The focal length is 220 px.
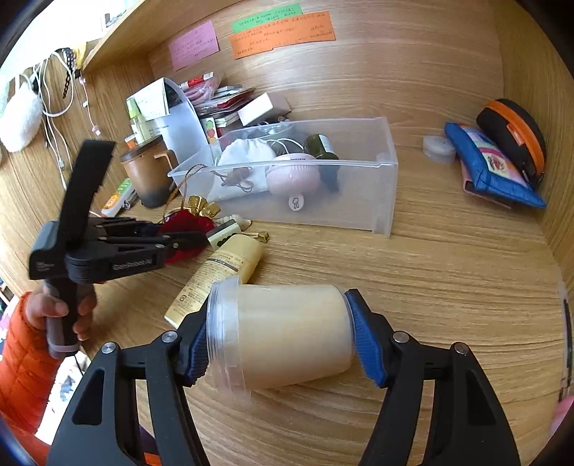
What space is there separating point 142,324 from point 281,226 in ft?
0.59

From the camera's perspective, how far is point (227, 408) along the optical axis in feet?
0.36

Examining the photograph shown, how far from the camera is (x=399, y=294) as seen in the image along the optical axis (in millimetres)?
151

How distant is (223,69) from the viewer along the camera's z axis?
1.188 ft

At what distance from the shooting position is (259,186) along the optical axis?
214mm

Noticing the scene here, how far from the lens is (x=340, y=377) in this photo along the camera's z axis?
0.12 meters

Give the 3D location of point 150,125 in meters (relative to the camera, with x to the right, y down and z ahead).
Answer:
(-0.285, -0.244, 0.369)

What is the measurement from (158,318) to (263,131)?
30.5 cm

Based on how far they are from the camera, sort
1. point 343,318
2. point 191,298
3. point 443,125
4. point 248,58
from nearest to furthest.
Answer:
1. point 343,318
2. point 191,298
3. point 443,125
4. point 248,58

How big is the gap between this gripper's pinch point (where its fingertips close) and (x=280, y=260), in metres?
0.08

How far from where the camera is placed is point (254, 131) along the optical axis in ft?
1.10

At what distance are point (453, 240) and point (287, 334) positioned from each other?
0.626 feet

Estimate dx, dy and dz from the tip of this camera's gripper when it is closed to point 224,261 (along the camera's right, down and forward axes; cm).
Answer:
(-5.0, -1.8, 4.9)

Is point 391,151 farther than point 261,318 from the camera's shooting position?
Yes

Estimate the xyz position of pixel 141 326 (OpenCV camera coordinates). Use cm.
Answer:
(-13.7, 8.4, 17.1)

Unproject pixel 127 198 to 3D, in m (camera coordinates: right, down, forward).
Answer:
(-0.336, -0.086, 0.387)

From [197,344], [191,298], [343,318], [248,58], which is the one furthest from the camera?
[248,58]

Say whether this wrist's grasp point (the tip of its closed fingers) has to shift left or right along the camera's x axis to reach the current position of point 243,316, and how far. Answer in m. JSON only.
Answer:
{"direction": "left", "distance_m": 0.018}

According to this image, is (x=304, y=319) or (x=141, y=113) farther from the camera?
(x=141, y=113)

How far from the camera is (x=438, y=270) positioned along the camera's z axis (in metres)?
0.15

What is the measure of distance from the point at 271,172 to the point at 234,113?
250mm

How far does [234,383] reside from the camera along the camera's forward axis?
79 millimetres

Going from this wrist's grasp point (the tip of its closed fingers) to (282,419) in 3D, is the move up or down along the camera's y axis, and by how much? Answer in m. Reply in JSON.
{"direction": "down", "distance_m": 0.073}

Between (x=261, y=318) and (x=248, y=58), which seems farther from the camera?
(x=248, y=58)

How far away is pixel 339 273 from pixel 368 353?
10.8 cm

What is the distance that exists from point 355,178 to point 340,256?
2.73 inches

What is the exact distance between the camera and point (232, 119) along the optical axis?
14.12 inches
